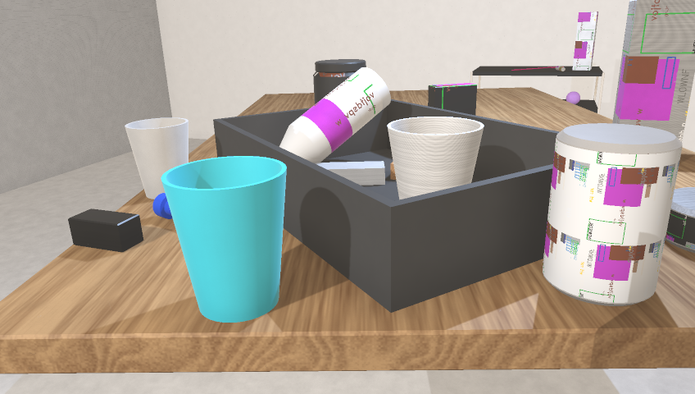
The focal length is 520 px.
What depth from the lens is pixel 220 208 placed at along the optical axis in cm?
30.1

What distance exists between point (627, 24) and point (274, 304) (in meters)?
0.596

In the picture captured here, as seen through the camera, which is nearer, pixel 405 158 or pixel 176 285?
pixel 176 285

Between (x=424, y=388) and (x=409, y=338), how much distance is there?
1226 mm

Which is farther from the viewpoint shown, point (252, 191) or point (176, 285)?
point (176, 285)

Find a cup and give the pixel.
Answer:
(230,232)

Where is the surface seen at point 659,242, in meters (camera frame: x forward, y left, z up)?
(0.331, -0.200, -0.029)

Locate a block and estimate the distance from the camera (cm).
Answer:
(106,230), 44.5 cm

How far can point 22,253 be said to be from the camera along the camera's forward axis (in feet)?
7.901

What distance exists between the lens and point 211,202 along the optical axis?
11.78 inches

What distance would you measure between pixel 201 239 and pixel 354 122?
1.151ft

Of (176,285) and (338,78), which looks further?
(338,78)

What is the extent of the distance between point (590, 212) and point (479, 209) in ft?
0.231

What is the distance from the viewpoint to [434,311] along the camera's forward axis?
1.128 ft

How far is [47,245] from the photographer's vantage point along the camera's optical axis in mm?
2491

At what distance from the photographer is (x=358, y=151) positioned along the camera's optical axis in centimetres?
74.2

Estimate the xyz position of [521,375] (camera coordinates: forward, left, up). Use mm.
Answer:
(1490, -504, -515)

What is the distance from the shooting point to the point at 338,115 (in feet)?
2.022

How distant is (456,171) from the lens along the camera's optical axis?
1.533ft
